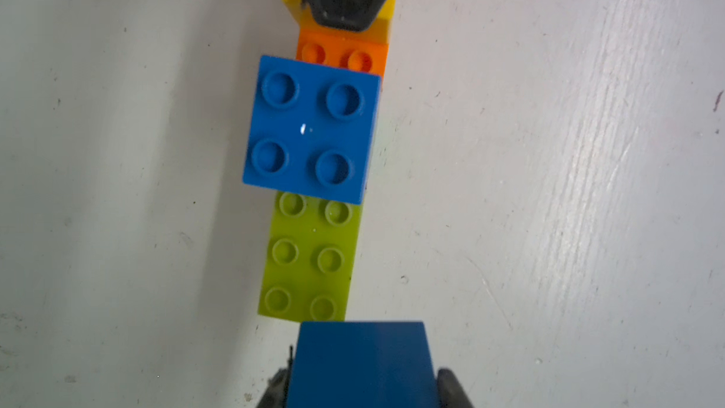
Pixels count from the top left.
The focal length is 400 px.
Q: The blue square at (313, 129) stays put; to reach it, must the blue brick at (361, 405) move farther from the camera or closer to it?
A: farther
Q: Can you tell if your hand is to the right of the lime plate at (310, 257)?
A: Yes
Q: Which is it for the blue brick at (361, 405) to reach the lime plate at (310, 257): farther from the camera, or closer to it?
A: farther
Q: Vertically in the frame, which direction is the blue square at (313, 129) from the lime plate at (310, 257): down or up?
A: up
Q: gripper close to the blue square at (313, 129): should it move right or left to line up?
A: left
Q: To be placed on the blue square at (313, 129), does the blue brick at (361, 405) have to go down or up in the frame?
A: up
